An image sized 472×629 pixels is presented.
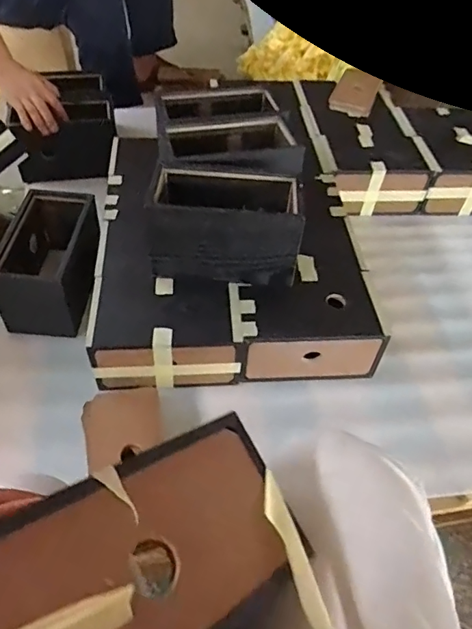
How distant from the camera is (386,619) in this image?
0.313 meters

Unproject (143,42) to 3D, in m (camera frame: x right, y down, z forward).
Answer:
(-0.288, -0.846, 1.518)

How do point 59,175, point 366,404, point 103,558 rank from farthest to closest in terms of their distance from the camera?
1. point 59,175
2. point 366,404
3. point 103,558

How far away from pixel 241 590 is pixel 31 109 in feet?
3.159

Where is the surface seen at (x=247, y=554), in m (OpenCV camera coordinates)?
(0.007, 0.148, 0.300)

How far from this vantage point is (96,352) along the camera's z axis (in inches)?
26.31

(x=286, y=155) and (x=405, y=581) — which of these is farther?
(x=286, y=155)

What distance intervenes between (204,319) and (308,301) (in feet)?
0.526

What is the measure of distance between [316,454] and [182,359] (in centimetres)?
34.1

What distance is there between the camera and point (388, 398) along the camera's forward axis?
74.9cm

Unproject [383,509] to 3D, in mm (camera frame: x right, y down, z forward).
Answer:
(108, 143, 357)

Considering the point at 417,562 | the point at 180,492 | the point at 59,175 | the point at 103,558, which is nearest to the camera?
the point at 103,558

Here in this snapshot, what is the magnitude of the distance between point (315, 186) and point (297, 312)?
306mm

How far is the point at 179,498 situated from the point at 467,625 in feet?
1.995

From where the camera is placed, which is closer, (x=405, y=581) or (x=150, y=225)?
(x=405, y=581)

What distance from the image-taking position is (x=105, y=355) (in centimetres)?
68.6

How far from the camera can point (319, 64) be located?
1464 millimetres

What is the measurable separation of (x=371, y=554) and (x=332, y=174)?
76.4 cm

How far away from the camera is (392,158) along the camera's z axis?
992mm

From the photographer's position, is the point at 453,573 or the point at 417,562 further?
the point at 453,573

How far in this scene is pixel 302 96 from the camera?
1.130m

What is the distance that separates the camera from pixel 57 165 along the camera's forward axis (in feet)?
3.299

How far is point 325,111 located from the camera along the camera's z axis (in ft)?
3.631
